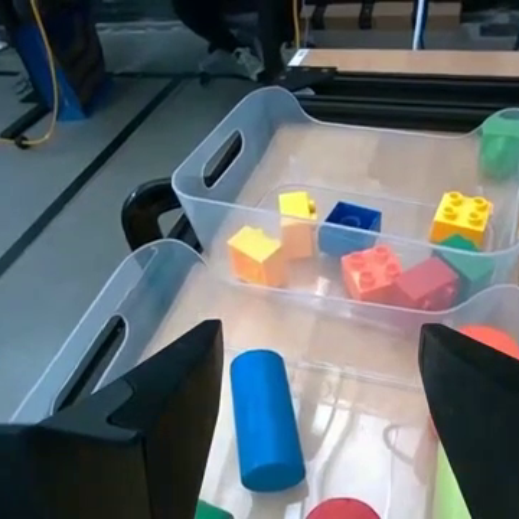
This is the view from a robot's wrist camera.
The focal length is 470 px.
Pick down or up: on screen, which way is the blue block near column 271, row 466 from the yellow block near column 463, row 211?
(A) down (B) up
=> (A) down
Would the robot find the blue block near column 271, row 466 too wide for its fingers, which open to 7 centimetres?
(A) No (B) Yes
=> (A) No
Relative to the blue block near column 271, row 466, tell me if the yellow block near column 463, row 211 is right or left in the image.
(A) right (B) left
=> (A) right
i need to know: does the blue block near column 271, row 466 go farther from the camera or closer to the camera when it's moved to the yellow block near column 463, row 211?
(A) closer (B) farther
=> (B) farther
